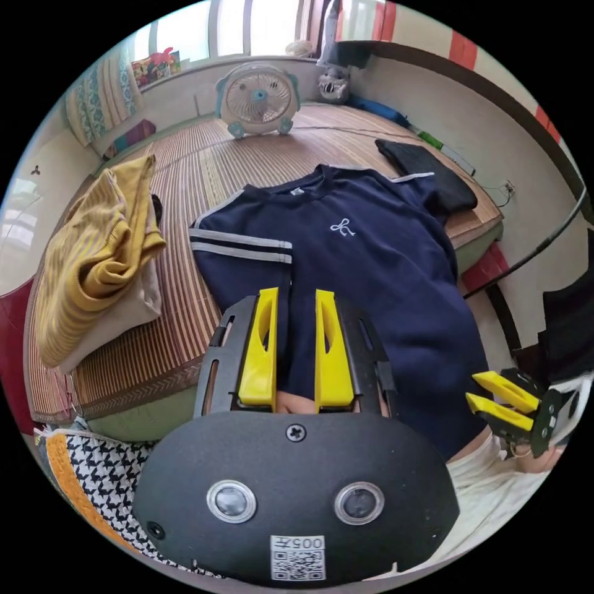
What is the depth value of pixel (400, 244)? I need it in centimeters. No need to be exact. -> ~28 centimetres
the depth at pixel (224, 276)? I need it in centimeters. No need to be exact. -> ~22 centimetres
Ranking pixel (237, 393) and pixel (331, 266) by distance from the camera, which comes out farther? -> pixel (331, 266)
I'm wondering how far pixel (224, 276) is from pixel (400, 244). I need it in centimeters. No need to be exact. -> ~30 centimetres
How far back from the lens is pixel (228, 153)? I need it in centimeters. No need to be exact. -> ~37 centimetres
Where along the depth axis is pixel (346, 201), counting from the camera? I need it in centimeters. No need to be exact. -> ~31 centimetres
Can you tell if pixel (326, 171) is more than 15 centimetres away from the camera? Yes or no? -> yes
